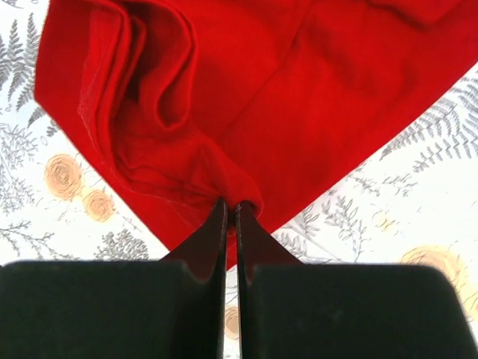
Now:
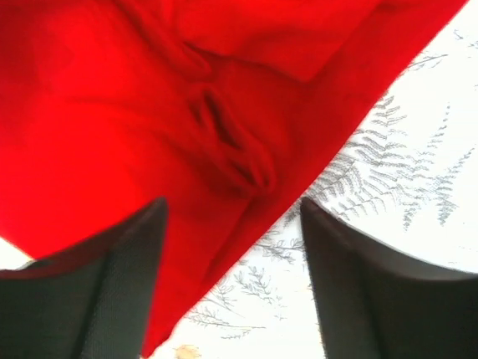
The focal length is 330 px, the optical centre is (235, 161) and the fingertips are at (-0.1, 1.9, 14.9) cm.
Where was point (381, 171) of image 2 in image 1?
out of view
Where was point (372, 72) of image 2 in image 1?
out of view
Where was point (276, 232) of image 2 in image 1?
[369, 164]
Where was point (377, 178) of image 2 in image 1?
[475, 124]
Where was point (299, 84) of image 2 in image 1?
[420, 29]
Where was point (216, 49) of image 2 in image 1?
out of view
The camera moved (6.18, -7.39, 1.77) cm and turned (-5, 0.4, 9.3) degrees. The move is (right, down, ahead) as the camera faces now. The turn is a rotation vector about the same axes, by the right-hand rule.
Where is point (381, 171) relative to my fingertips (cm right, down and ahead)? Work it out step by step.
Same point in image 1: out of view, so can't triangulate
Depth by eye ~ 18.0 cm
Right of the camera = (x - centre x) * depth / focal length = (381 - 235) * 18.0 / 330 = 8.0 cm
Down from the camera = (y - centre y) * depth / focal length = (171 - 161) * 18.0 / 330 = 0.5 cm
Offset = (right, down, depth) - fingertips = (8.0, 0.5, 18.0) - (-0.1, 1.9, 14.9) = (8.1, -1.4, 3.1) cm
Would the fingertips close on that exact spot? no
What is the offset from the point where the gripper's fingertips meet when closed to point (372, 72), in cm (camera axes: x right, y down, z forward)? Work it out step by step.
Same point in image 1: out of view, so can't triangulate
Depth by eye ~ 16.1 cm
Right of the camera = (x - centre x) * depth / focal length = (372 - 235) * 16.1 / 330 = 6.7 cm
Down from the camera = (y - centre y) * depth / focal length = (72 - 161) * 16.1 / 330 = -4.3 cm
Offset = (right, down, depth) - fingertips = (6.7, -4.3, 16.1) - (-0.1, 1.9, 14.9) = (6.8, -6.2, 1.2) cm
Would the fingertips close on that exact spot? no
